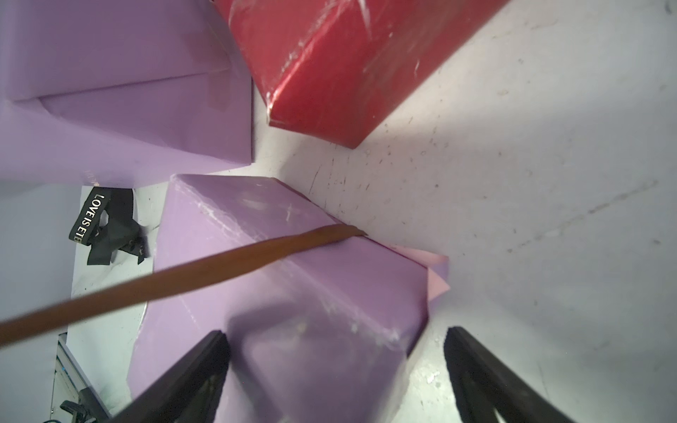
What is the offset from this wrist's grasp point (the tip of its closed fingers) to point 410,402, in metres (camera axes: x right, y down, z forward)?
(0.042, 0.051, 0.037)

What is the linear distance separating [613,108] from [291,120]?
0.444 feet

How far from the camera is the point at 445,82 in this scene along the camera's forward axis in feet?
0.44

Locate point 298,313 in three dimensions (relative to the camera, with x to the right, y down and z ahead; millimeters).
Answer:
(-12, 35, 82)

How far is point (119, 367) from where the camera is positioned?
0.34m

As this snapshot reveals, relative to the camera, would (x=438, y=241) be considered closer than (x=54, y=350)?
Yes

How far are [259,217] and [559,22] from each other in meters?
0.16

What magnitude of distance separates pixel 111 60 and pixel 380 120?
152 mm

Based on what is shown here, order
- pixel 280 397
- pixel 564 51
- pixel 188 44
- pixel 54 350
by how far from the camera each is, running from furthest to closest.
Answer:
pixel 54 350 > pixel 188 44 > pixel 564 51 > pixel 280 397

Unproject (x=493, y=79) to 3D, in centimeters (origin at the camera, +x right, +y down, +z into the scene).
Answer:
(8.1, -6.1, 12.1)

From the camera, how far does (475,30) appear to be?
12.3 centimetres

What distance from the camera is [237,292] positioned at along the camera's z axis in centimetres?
9.7

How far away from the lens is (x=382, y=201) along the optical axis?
148 mm

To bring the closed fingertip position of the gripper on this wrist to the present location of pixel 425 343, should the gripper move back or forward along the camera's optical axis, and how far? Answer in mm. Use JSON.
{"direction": "forward", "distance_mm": 34}

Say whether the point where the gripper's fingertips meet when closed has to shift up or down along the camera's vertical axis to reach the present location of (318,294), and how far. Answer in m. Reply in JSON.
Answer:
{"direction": "up", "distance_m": 0.023}

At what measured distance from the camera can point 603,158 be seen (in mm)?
99

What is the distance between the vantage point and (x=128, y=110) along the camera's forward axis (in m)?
0.14

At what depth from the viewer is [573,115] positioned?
10.4 centimetres

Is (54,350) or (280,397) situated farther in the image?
(54,350)

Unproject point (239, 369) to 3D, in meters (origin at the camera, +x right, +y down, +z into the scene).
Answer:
(-0.037, 0.060, 0.093)

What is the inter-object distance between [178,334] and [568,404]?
177 millimetres

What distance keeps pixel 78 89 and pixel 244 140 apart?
0.10 meters

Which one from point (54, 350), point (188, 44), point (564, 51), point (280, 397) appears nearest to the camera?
point (280, 397)

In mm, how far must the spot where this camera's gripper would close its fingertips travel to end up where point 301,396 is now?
22

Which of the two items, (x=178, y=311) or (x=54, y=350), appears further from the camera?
(x=54, y=350)

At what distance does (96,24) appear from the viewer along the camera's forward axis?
0.12 metres

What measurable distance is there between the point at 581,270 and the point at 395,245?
8.0 centimetres
